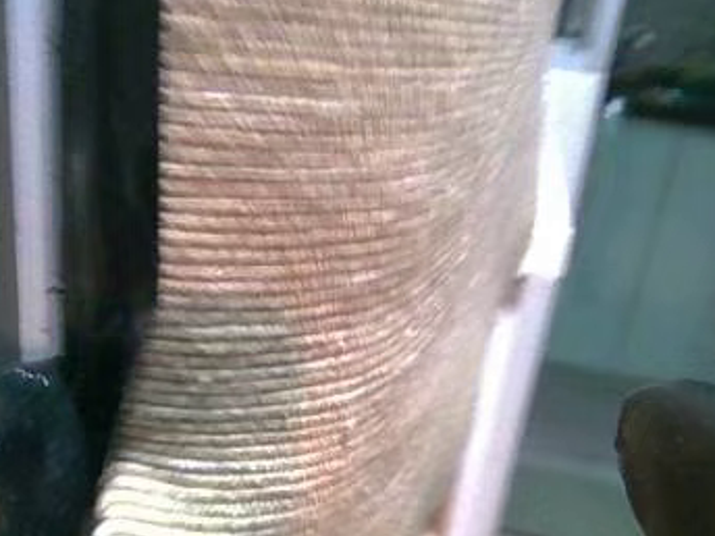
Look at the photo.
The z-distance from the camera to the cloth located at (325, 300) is 10.1 centimeters.
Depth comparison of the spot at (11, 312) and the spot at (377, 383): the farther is the spot at (377, 383).
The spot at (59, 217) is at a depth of 8.2 centimeters.
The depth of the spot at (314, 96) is 8.3 centimeters.
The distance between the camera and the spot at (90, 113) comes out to 7.8 centimeters.
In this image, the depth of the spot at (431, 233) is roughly 9.4 centimeters.
